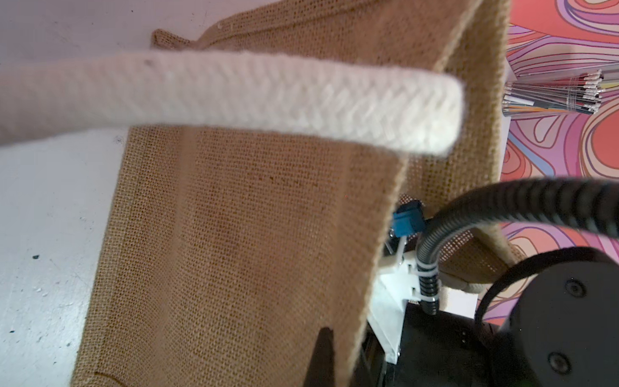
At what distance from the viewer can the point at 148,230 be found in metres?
0.217

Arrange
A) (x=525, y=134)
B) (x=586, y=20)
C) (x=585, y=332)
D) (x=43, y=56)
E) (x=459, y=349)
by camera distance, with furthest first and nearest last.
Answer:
(x=525, y=134)
(x=586, y=20)
(x=43, y=56)
(x=459, y=349)
(x=585, y=332)

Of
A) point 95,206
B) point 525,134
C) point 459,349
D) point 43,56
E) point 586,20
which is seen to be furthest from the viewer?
point 525,134

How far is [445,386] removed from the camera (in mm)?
148

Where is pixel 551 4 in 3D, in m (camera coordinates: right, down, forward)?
(0.491, -0.357, 0.523)

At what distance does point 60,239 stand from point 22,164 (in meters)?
0.048

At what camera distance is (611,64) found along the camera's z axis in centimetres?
59.0

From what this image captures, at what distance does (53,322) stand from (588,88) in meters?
0.878

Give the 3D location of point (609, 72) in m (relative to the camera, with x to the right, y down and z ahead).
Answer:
(0.702, -0.264, 0.597)

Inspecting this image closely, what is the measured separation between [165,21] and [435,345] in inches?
10.80

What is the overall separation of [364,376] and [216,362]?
0.101 m

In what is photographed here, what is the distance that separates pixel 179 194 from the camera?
19.8 cm

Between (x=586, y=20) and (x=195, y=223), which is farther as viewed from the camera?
(x=586, y=20)

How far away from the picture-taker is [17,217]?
0.189 metres

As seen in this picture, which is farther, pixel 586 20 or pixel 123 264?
pixel 586 20

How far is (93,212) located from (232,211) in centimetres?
12.3

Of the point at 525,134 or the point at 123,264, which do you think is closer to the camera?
the point at 123,264

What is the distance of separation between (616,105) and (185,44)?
918 mm

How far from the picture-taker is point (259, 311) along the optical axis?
133 millimetres

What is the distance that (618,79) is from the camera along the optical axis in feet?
1.954

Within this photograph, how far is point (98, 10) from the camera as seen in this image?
0.195 metres

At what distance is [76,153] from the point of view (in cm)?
20.0

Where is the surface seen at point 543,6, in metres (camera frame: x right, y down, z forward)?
(0.480, -0.358, 0.531)
